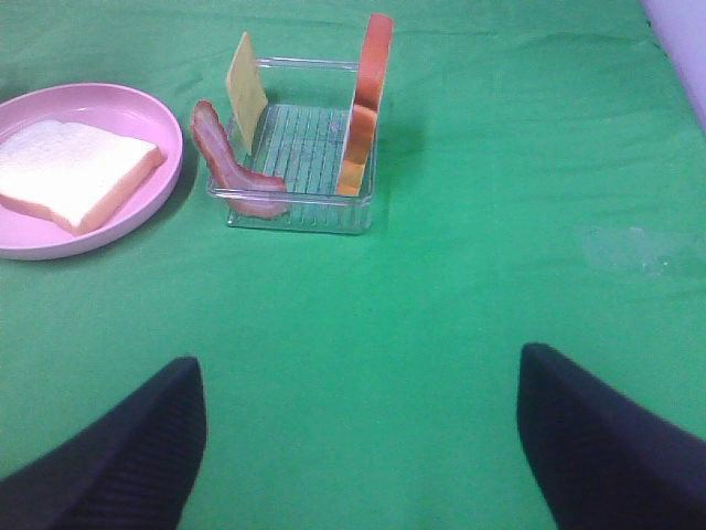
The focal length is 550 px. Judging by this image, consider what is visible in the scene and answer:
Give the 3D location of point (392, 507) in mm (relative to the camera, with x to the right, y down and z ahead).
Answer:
(23, 155, 329)

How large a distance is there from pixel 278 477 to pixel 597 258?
11.77 inches

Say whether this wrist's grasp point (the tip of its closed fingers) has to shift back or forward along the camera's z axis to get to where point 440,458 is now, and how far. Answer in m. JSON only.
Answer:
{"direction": "forward", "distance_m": 0.227}

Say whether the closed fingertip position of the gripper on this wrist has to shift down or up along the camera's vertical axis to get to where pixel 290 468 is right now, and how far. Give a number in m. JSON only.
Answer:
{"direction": "down", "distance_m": 0.106}

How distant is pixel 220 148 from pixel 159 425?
0.37 metres

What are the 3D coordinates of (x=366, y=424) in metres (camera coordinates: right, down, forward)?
(0.009, 0.116, 0.360)

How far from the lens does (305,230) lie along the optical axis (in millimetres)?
466

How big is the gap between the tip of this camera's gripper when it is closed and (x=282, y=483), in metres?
0.25

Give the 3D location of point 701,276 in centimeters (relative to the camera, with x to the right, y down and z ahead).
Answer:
(27.6, 2.5, 44.2)

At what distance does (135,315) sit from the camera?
0.41 meters

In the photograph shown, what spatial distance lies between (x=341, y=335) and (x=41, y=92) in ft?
1.27

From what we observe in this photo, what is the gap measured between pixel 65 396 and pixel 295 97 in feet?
1.17

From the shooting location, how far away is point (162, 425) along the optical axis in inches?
4.12

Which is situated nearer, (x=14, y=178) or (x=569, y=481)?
(x=569, y=481)

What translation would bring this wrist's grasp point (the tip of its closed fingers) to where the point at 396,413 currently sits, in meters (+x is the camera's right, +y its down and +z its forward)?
(0.029, 0.080, 0.245)

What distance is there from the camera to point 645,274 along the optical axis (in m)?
0.44

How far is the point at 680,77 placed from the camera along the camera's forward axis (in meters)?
0.62

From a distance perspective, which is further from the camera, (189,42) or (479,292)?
(189,42)

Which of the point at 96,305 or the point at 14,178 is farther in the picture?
the point at 14,178

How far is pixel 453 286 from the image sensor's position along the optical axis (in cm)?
43.2

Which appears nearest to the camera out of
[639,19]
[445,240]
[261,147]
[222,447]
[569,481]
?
[569,481]

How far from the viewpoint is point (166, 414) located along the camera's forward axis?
4.17 inches

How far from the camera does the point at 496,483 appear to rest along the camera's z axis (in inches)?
13.35

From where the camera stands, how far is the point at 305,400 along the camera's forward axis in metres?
0.37

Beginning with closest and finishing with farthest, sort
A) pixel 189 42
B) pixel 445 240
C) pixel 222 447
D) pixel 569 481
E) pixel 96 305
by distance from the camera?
pixel 569 481, pixel 222 447, pixel 96 305, pixel 445 240, pixel 189 42

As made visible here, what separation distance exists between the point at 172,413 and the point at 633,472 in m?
0.08

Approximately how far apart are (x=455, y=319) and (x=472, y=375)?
0.05 meters
